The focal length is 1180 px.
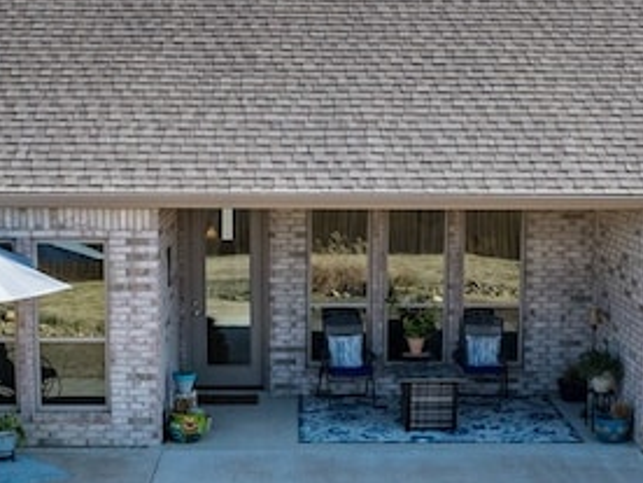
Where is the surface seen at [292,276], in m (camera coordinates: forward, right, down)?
(14.83, -0.37, 0.44)

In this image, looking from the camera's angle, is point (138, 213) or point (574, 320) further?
point (574, 320)

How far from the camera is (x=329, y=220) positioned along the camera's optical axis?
14824 millimetres

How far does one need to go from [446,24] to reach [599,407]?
17.5 feet

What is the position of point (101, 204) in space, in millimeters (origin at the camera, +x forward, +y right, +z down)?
(12217, -2289, -386)

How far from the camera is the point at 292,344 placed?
48.9 feet

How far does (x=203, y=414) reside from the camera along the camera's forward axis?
13.4 m

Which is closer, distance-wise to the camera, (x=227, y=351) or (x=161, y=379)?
(x=161, y=379)

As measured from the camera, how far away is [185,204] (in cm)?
1221

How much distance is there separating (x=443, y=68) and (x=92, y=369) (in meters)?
5.64

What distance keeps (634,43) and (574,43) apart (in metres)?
0.76

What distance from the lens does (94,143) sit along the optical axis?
42.5 ft

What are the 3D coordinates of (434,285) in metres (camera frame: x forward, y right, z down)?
(14.95, 1.44, 0.56)

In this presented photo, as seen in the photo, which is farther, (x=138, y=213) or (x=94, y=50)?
(x=94, y=50)

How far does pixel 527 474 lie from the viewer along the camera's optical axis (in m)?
11.7

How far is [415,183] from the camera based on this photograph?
12641mm

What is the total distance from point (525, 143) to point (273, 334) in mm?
4025

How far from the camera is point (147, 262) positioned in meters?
12.4

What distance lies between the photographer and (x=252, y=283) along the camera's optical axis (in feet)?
49.5

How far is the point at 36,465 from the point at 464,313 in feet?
19.0

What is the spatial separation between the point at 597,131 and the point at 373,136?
255cm
